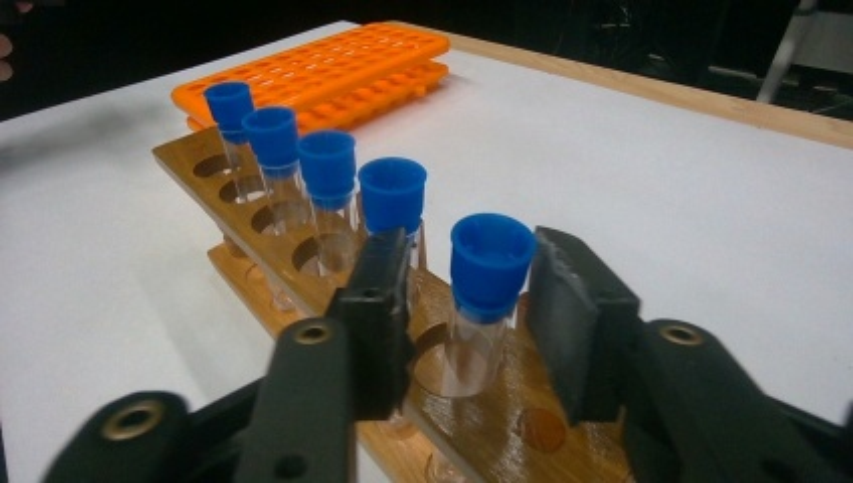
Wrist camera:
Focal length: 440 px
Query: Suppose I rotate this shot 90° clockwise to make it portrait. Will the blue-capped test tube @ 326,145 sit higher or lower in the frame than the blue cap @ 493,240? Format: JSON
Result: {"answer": "higher"}
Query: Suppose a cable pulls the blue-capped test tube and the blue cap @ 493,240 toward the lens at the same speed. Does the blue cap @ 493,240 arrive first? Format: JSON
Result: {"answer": "yes"}
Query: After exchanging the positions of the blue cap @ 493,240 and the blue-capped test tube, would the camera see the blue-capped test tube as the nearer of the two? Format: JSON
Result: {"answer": "yes"}
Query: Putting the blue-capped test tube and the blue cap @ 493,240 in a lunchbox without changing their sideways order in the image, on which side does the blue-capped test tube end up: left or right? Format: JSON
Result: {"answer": "left"}
